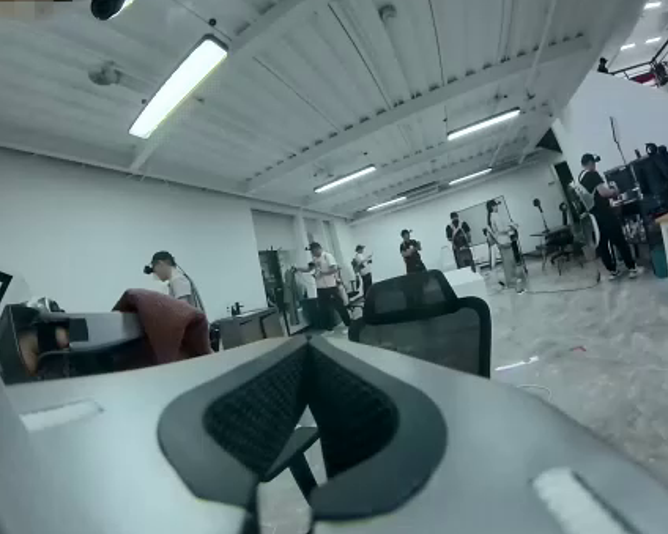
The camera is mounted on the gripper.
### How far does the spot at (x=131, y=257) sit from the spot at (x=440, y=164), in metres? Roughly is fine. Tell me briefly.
I get 5.8 m.

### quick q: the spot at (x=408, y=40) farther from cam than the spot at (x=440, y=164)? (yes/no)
no

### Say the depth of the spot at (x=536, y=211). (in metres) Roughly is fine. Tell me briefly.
Looks like 4.5 m.

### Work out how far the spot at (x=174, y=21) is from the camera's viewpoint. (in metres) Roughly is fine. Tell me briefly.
Around 0.9 m.

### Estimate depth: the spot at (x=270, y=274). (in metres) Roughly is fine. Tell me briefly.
It's 4.6 m away.

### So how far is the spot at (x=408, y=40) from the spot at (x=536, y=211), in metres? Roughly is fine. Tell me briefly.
They're about 4.9 m apart.

